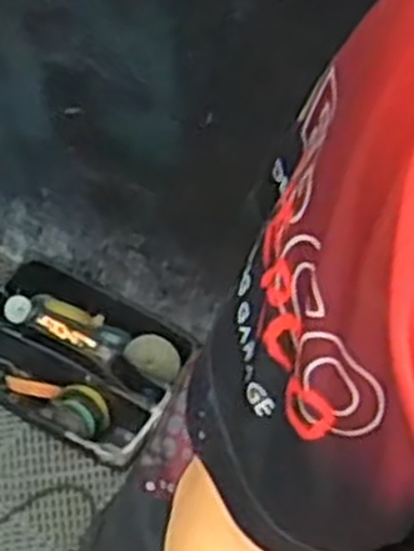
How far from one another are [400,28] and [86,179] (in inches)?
49.76

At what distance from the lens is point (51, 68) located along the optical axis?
126.9 cm

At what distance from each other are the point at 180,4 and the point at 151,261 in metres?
0.664

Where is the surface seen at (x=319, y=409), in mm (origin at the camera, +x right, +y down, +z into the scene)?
(32, 38, 277)

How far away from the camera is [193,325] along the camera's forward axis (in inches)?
64.45

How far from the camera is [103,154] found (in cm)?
137.9

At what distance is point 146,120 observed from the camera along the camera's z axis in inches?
48.79

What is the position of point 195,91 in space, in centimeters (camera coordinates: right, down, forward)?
(-1.4, -18.7, 104.8)

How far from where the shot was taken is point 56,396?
1602mm

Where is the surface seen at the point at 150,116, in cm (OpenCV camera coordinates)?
(-7.0, -19.1, 122.8)

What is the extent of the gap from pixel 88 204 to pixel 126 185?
139mm

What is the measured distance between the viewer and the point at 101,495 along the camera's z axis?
1.608 metres

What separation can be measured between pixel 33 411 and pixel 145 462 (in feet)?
3.288

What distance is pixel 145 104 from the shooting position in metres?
1.214

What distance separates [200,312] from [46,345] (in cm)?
25.8

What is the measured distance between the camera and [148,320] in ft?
5.496

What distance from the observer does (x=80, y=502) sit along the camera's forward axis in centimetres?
159.5

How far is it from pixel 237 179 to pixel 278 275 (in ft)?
3.076
